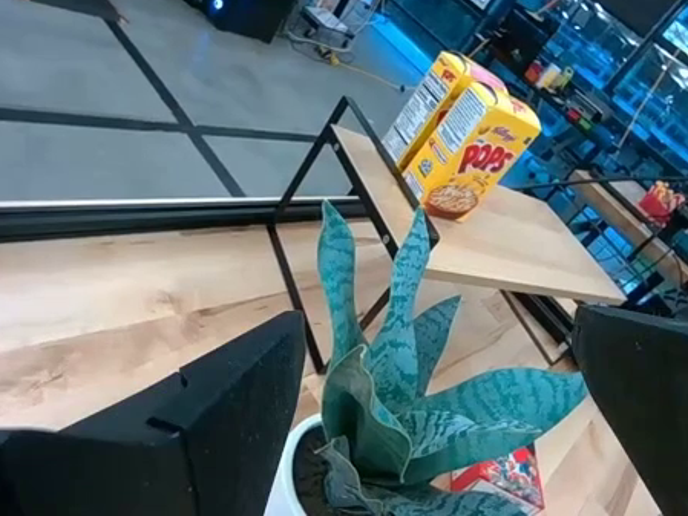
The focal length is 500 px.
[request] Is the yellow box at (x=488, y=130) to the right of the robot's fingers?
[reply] yes
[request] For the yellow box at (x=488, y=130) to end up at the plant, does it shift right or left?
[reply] left
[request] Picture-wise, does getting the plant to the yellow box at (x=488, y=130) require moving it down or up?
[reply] up
